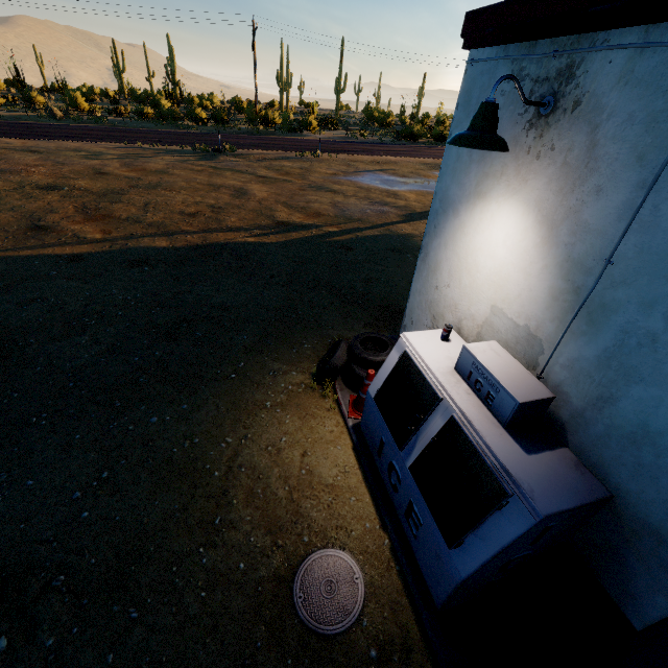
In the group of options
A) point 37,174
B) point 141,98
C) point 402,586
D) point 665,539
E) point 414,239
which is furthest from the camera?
point 141,98

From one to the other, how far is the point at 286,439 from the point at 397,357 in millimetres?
1824

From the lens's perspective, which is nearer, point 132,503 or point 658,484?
point 658,484

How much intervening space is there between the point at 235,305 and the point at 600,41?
6.30m

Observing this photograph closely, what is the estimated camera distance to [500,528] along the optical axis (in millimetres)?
2289

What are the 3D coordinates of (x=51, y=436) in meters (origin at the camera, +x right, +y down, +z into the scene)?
(-3.60, 1.31, 4.25)

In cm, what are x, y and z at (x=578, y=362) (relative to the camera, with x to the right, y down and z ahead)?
(177, 21, 242)

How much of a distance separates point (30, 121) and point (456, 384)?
3827cm

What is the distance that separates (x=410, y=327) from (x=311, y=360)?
5.98 feet

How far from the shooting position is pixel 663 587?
203 cm

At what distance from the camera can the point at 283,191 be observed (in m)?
15.2

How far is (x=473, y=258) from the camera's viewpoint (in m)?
3.38

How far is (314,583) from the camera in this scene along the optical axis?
3070 millimetres

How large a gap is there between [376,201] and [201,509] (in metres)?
14.1

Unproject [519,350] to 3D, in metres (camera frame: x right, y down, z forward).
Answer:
(1.62, 0.14, 2.92)

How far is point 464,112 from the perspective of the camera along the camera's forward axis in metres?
3.31

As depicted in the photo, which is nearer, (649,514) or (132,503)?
(649,514)

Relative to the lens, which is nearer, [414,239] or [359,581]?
[359,581]

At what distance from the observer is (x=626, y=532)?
2.20 metres

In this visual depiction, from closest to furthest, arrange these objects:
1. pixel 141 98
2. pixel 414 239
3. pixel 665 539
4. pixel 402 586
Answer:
pixel 665 539 < pixel 402 586 < pixel 414 239 < pixel 141 98

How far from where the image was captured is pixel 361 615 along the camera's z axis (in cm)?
289

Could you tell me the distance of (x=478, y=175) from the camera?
10.5ft

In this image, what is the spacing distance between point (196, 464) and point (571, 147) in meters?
4.70
